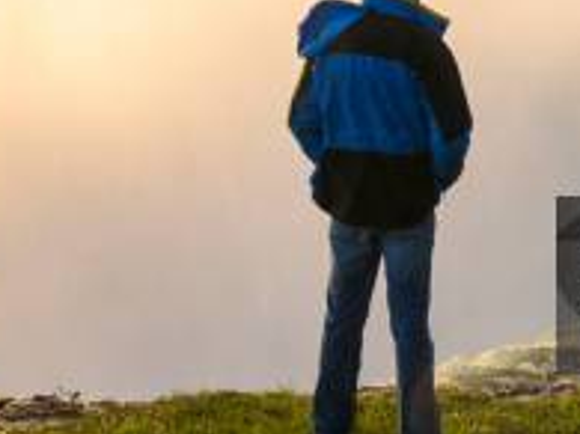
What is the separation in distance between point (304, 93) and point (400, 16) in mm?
875

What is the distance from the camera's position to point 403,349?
8274 millimetres

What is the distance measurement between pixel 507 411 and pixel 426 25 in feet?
13.1

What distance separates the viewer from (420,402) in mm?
8358

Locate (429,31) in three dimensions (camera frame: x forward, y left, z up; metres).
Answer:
(7.82, -0.94, 1.24)

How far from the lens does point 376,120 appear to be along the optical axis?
311 inches

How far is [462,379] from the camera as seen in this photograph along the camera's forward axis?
1357cm

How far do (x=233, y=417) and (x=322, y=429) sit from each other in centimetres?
138

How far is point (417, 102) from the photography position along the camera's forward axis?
25.8 ft

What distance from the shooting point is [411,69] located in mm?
7790

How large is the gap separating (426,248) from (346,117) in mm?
1087

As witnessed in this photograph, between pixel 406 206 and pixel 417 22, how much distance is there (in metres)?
1.24

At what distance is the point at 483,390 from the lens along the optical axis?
11.7 m

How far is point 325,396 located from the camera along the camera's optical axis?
9.13 m

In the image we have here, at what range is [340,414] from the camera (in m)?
9.18

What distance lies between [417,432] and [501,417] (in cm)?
192

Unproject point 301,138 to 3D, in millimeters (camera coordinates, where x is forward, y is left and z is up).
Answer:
(8288, -90, 554)

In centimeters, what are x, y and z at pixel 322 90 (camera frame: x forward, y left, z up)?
(802, -23, 86)
